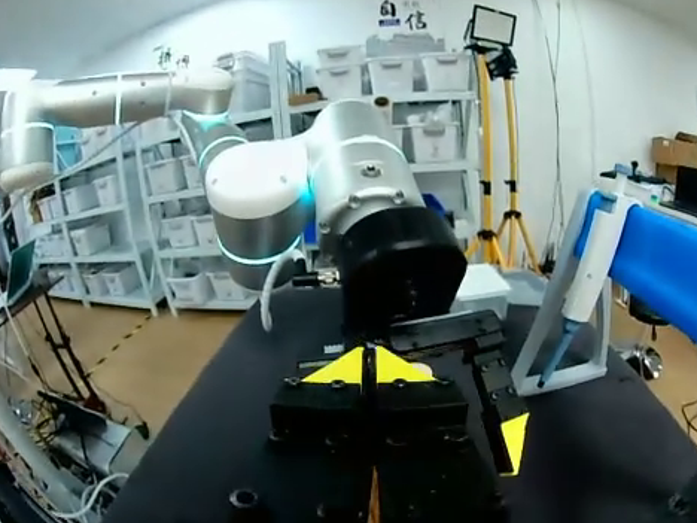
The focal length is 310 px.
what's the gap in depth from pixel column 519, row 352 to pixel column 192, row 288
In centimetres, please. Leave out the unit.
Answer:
168
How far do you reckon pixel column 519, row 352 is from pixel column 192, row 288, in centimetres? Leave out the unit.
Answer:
220
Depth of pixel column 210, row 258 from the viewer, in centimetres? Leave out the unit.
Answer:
237
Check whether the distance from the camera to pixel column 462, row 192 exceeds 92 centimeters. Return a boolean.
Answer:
True
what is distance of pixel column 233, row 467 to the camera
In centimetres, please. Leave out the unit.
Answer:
30
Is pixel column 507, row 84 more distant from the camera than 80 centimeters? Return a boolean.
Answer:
True
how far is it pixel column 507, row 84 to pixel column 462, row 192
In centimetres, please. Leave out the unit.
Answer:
90
